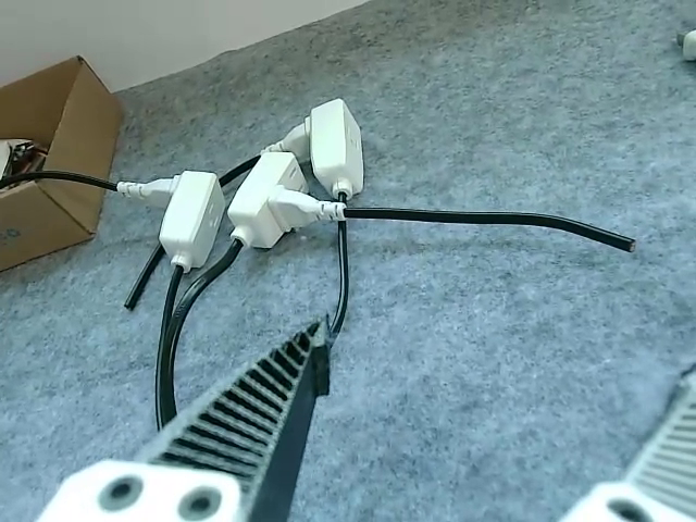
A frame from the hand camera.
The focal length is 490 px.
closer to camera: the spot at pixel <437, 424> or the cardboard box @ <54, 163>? the spot at pixel <437, 424>
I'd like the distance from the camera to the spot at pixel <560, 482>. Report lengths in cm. about 16.0 cm
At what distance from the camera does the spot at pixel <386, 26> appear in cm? about 36.2 cm
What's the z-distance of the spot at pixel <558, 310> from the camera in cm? about 19.5 cm
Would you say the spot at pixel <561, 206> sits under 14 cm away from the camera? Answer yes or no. no
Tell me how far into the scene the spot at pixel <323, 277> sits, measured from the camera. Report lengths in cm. about 23.9 cm
